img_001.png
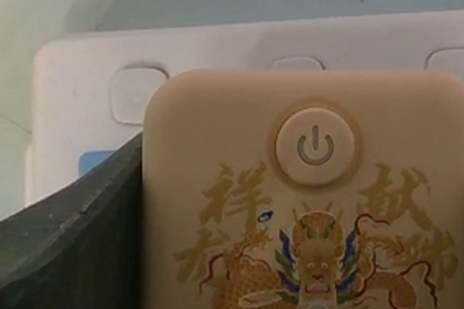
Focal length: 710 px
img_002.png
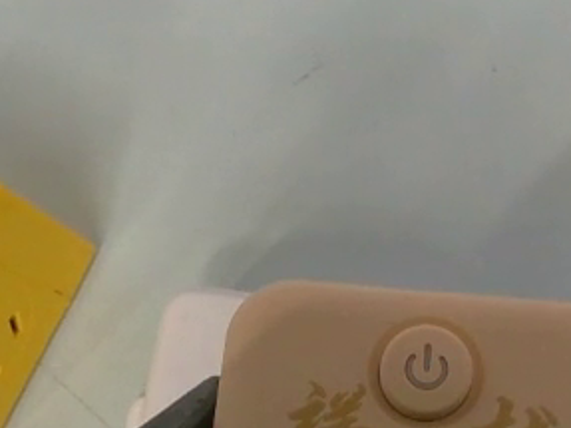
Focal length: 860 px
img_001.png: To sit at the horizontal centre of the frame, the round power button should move left.
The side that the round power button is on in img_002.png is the right.
